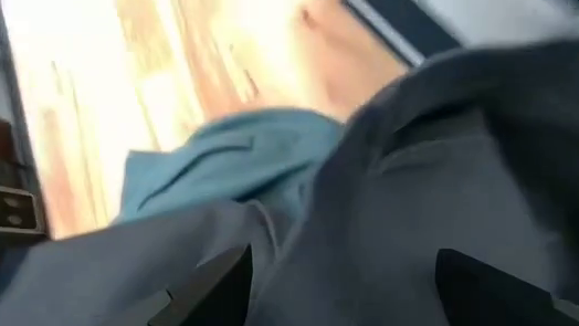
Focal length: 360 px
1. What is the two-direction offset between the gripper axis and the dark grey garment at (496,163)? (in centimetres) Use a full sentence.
The gripper is lined up with the dark grey garment at (496,163) once it moves 6.4 centimeters right and 1.9 centimeters up.
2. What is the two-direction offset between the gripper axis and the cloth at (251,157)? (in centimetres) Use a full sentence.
The gripper is lined up with the cloth at (251,157) once it moves 4.7 centimeters left and 0.4 centimeters up.
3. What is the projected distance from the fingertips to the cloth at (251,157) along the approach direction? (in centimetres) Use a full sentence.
To be level with the cloth at (251,157), the gripper must still advance 11.2 centimeters.
